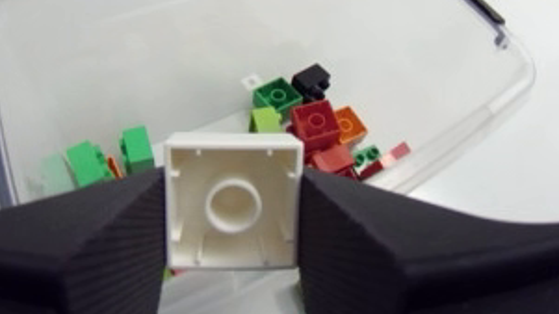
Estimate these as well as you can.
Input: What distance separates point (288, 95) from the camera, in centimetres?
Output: Estimated at 36.5 cm.
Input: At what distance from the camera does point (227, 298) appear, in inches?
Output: Around 11.9 in.
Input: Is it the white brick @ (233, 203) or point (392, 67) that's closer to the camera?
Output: Pretty sure it's the white brick @ (233, 203).
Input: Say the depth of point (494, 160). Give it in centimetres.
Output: Maybe 40.3 cm.
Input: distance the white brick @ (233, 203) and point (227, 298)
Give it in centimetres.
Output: Around 22.8 cm, point to point.
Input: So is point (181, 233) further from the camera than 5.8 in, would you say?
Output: no
